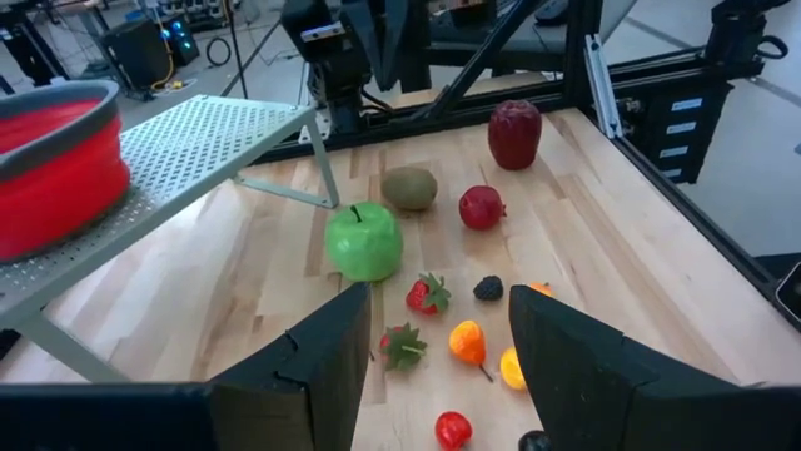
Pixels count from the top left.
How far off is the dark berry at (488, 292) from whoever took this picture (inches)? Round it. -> about 14 in
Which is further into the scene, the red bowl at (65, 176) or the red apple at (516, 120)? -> the red apple
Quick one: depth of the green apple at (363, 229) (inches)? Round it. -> about 15 in
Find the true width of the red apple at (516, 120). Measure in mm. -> about 62 mm
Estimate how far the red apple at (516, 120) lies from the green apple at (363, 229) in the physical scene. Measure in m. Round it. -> about 0.24 m
